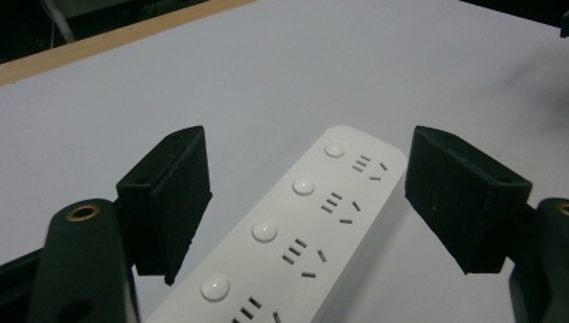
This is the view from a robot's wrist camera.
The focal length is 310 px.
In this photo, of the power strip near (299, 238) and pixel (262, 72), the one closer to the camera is the power strip near (299, 238).
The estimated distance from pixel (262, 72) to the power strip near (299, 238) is 23.9 cm.
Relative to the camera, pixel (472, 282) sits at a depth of 19.5 cm.
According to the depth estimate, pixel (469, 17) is 46.8 cm from the camera.
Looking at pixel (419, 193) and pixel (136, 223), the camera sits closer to pixel (136, 223).
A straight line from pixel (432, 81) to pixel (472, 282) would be 23.5 cm long.
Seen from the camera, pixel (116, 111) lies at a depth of 31.8 cm.
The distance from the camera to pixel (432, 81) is 35.0 cm.
